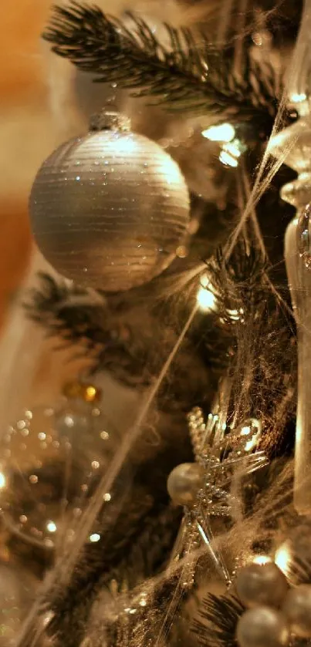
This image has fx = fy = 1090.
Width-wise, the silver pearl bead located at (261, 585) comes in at 0.7 inches.
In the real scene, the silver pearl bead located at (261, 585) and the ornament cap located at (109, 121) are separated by 8.2 inches, point to point.
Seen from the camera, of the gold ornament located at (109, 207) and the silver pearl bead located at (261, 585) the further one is the gold ornament.
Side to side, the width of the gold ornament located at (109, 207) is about 2.6 inches.
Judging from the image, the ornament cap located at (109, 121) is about 0.7 inches long.
